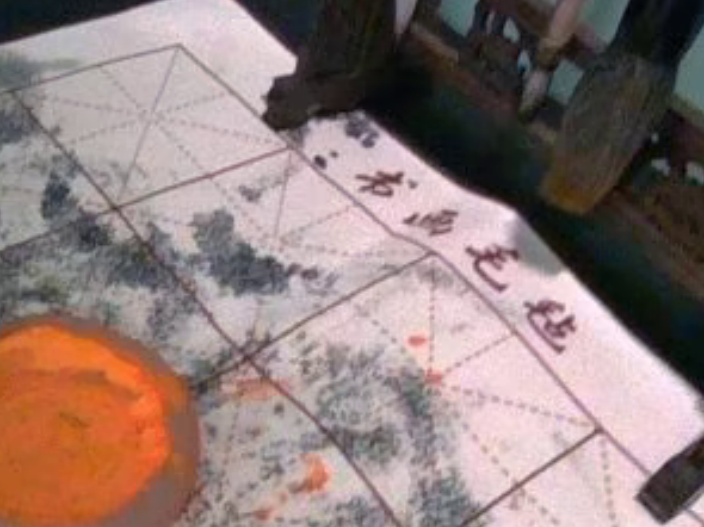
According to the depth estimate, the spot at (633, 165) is 37.0 centimetres from the camera.
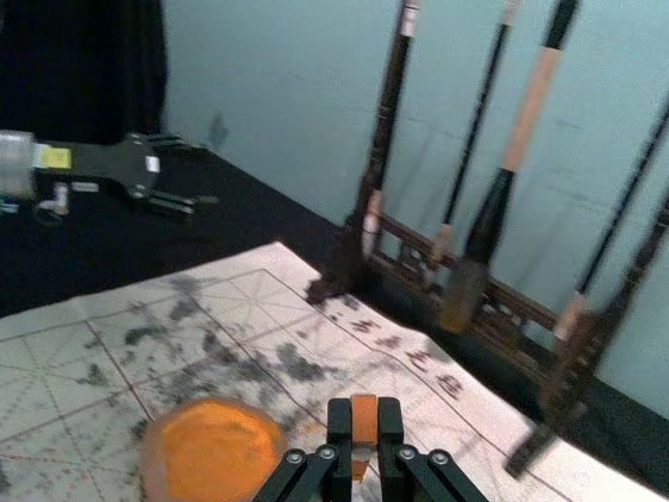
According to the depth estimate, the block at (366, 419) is 14.7 centimetres from the camera.
